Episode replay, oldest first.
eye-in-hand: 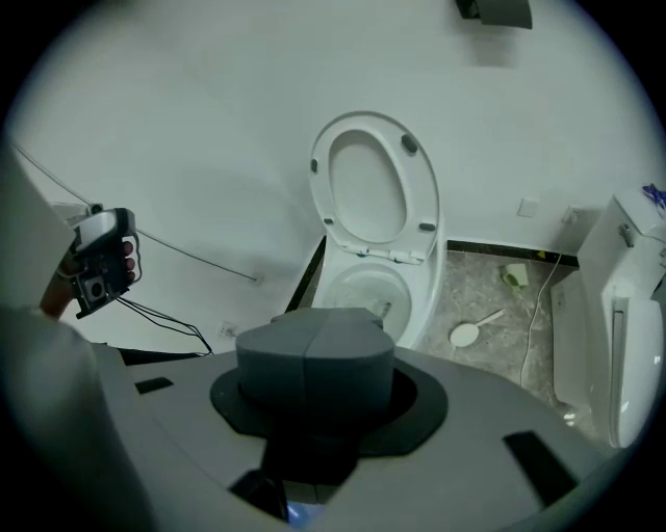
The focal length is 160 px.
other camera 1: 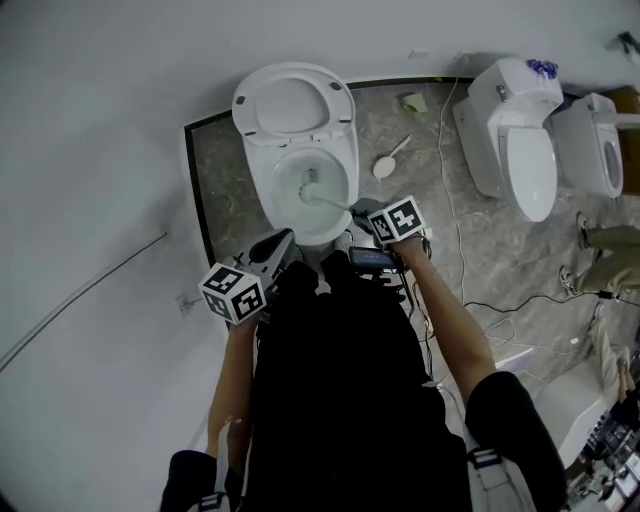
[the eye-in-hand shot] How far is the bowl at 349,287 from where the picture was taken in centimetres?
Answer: 65.1 centimeters
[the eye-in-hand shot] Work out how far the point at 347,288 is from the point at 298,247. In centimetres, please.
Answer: 60.1 centimeters
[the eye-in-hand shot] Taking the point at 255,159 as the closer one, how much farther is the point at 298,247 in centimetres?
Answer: 34.8 centimeters
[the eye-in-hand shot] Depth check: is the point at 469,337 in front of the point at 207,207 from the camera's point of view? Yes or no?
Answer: yes
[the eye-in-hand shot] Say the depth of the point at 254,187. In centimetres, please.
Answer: 80.0 centimeters
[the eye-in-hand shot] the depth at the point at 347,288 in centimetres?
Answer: 65.0 centimeters
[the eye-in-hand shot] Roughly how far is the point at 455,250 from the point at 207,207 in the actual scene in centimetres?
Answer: 136.9 centimeters
